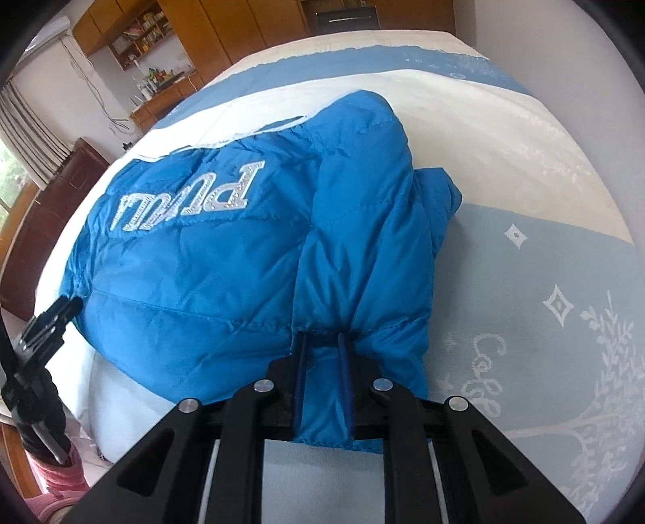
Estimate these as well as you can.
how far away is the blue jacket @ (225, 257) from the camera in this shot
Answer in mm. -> Approximately 145 mm.
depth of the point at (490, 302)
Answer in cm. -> It's 12.7 cm away.
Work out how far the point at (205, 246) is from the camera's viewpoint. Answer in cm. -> Approximately 15.1 cm.
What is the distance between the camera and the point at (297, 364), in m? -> 0.092 m or so.
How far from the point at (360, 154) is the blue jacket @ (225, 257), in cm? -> Around 10.8 cm.
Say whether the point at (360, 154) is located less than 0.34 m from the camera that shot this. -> yes
